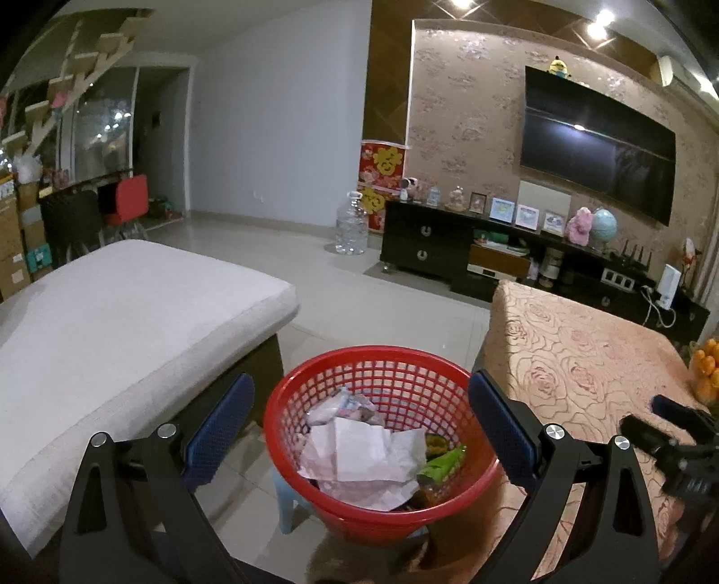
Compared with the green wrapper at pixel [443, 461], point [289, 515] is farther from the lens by 13.9 cm.
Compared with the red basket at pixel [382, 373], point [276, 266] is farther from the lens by 135.6 cm.
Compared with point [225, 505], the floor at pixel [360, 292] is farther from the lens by 98.4 cm.
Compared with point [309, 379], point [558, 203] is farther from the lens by 108.9 cm.
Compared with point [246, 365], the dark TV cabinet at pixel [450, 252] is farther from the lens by 97.4 cm.
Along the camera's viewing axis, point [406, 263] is 156.4 cm out.
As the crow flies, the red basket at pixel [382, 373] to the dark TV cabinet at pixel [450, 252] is 126.6 cm.
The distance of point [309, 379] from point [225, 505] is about 49.3 cm.
